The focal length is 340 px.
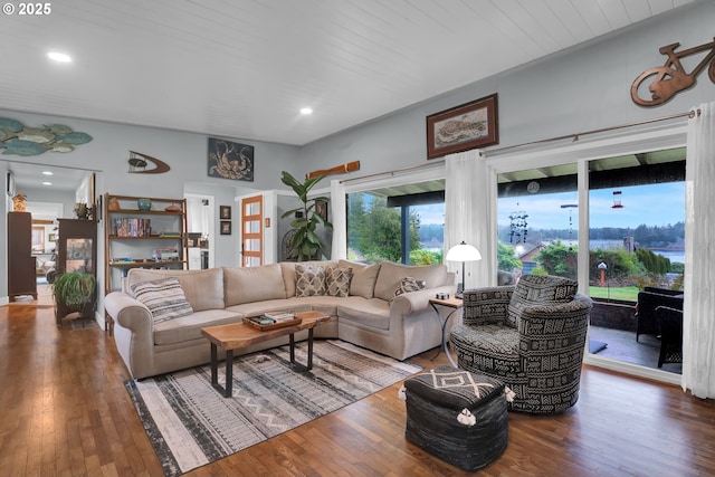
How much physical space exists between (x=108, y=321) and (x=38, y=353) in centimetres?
78

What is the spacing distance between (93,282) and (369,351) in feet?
13.7

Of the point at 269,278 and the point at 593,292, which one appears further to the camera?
the point at 269,278

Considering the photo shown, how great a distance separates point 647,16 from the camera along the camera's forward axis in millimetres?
2631

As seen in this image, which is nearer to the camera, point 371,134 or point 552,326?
point 552,326

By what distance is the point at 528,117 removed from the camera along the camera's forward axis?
3494 mm

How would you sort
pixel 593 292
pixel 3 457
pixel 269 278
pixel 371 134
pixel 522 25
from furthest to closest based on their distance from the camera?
pixel 371 134 > pixel 269 278 > pixel 593 292 > pixel 522 25 > pixel 3 457

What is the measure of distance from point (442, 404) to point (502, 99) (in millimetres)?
3218

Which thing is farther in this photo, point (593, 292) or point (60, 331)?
point (60, 331)

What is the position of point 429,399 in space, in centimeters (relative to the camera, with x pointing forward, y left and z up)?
(191, -40, -90)

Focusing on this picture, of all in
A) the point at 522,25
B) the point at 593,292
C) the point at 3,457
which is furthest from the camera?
the point at 593,292

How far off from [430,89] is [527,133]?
1.17 m

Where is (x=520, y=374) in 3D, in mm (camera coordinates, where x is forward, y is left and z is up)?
(2295, -1091, -915)

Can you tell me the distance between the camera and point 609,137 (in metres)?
2.99

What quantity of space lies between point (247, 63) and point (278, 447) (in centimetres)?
314

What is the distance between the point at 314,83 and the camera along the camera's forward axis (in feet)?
12.0

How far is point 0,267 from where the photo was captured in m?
5.99

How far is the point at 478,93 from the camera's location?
153 inches

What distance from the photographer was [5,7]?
7.66ft

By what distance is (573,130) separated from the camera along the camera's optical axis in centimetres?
319

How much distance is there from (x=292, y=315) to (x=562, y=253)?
8.98ft

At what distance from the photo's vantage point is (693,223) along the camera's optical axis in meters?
2.56

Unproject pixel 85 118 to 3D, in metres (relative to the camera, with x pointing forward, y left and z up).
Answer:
(4.57, 3.64, 1.60)
